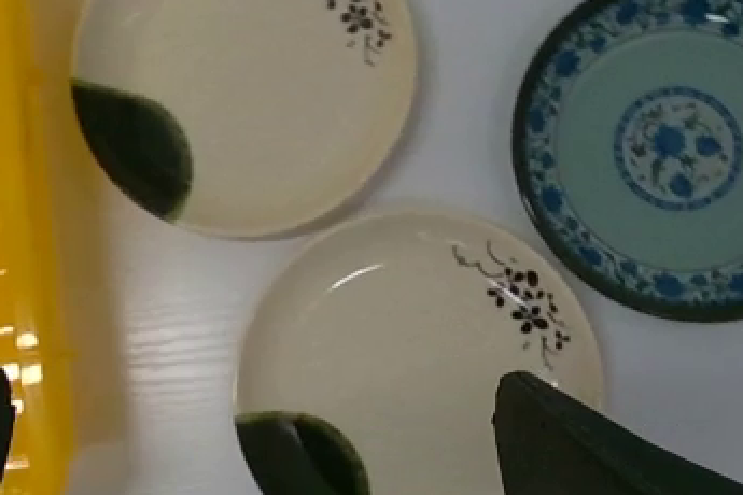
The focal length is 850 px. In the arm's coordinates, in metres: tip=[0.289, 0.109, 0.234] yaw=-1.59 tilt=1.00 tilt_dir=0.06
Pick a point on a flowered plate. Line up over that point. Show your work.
Flowered plate: pixel (384, 341)
Spot straight below the gripper: (330, 390)
Offset right in the picture ≈ 0.023 m
Offset up in the picture ≈ 0.021 m
Picture right, in the arm's axes = (cos(yaw), sin(yaw)) = (cos(-1.59), sin(-1.59)) = (-0.019, -1.000)
Picture up, in the arm's axes = (-sin(yaw), cos(yaw)) = (1.000, -0.019)
Move = offset right × picture right + offset up × picture up = 0.023 × (-0.019, -1.000) + 0.021 × (1.000, -0.019) = (0.021, -0.023) m
Target = tip + move = (0.289, 0.109) + (0.021, -0.023) = (0.310, 0.086) m
Length of the move = √(0.021² + (-0.023)²) = 0.031 m
Lined up to begin with (within 0.02 m)? 0.031 ≥ 0.02, so no
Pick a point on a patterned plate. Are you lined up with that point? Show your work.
Patterned plate: pixel (701, 128)
Spot straight below the gripper: (330, 390)
Offset right in the picture ≈ 0.159 m
Offset up in the picture ≈ 0.112 m
Picture right, in the arm's axes = (cos(yaw), sin(yaw)) = (cos(-1.59), sin(-1.59)) = (-0.019, -1.000)
Picture up, in the arm's axes = (-sin(yaw), cos(yaw)) = (1.000, -0.019)
Move = offset right × picture right + offset up × picture up = 0.159 × (-0.019, -1.000) + 0.112 × (1.000, -0.019) = (0.109, -0.161) m
Target = tip + move = (0.289, 0.109) + (0.109, -0.161) = (0.398, -0.052) m
Length of the move = √(0.109² + (-0.161)²) = 0.194 m
Lined up (within 0.02 m)? 0.194 ≥ 0.02, so no
